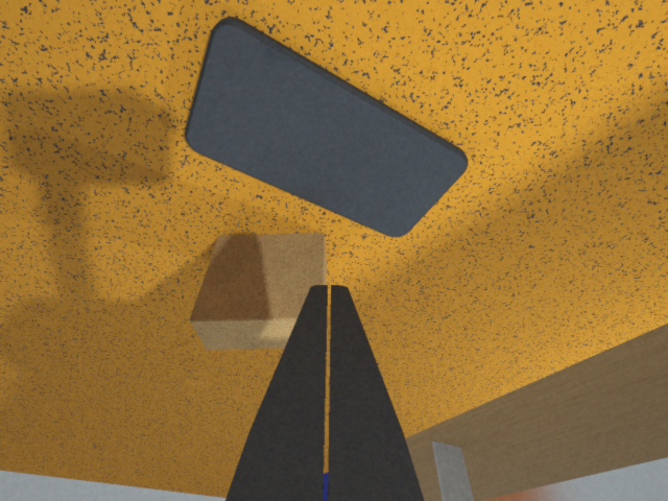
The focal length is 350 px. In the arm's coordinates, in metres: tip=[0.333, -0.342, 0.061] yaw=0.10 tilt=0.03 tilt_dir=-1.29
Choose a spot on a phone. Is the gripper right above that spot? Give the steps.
Phone: pixel (315, 133)
Spot straight below the gripper: (331, 143)
Error right in the picture: about -0.009 m
Error up in the picture: about 0.006 m
Picture right, in the arm's axes = (cos(yaw), sin(yaw)) = (cos(0.10), sin(0.10)) = (0.995, 0.100)
Picture up, in the arm's axes = (-sin(yaw), cos(yaw)) = (-0.100, 0.995)
Move = error right * picture right + error up * picture up = -0.009 * (0.995, 0.100) + 0.006 * (-0.100, 0.995) = (-0.010, 0.005) m
Goal = tip + move = (0.333, -0.342) + (-0.010, 0.005) = (0.323, -0.337) m
Distance to move = sqrt((-0.010)^2 + 0.005^2) = 0.011 m
Lined up (within 0.02 m)? 0.011 < 0.02, so yes
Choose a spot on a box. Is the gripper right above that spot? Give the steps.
Box: pixel (257, 289)
Spot straight below the gripper: (331, 143)
Error right in the picture: about -0.046 m
Error up in the picture: about -0.077 m
Picture right, in the arm's axes = (cos(yaw), sin(yaw)) = (cos(0.10), sin(0.10)) = (0.995, 0.100)
Picture up, in the arm's axes = (-sin(yaw), cos(yaw)) = (-0.100, 0.995)
Move = error right * picture right + error up * picture up = -0.046 * (0.995, 0.100) + (-0.077) * (-0.100, 0.995) = (-0.038, -0.081) m
Goal = tip + move = (0.333, -0.342) + (-0.038, -0.081) = (0.295, -0.423) m
Distance to move = sqrt((-0.038)^2 + (-0.081)^2) = 0.089 m
Lined up (within 0.02 m)? 0.089 >= 0.02, so no
